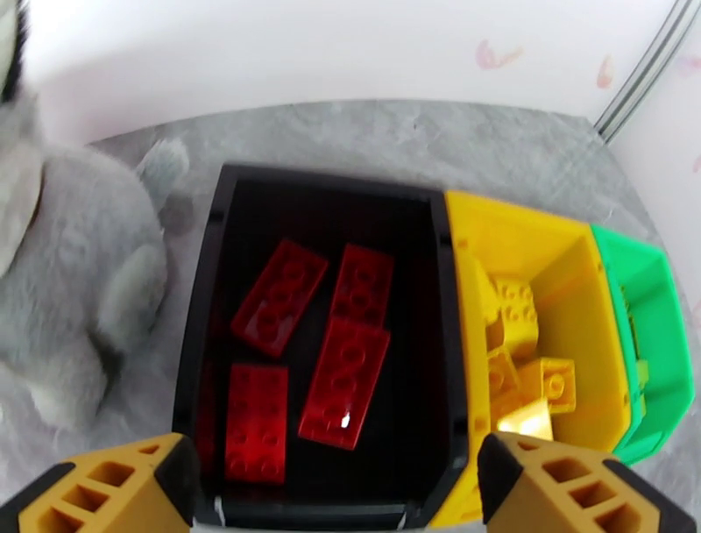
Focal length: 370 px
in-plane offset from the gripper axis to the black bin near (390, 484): right by 3cm, down by 11cm
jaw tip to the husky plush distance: 14cm
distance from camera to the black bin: 19cm
